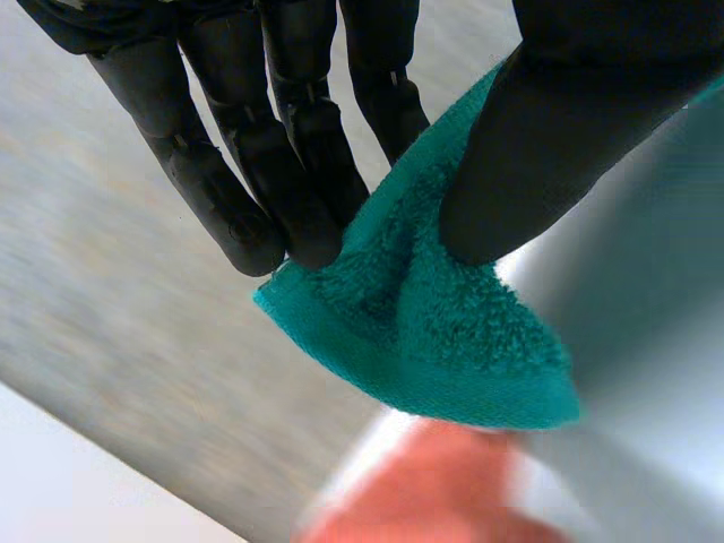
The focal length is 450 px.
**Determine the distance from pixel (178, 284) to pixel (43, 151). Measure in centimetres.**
21.4

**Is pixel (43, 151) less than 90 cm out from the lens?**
yes

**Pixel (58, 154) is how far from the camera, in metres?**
0.512

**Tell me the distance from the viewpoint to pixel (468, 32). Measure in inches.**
23.2

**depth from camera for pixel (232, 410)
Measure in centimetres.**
59.3

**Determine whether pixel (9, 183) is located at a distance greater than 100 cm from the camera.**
no

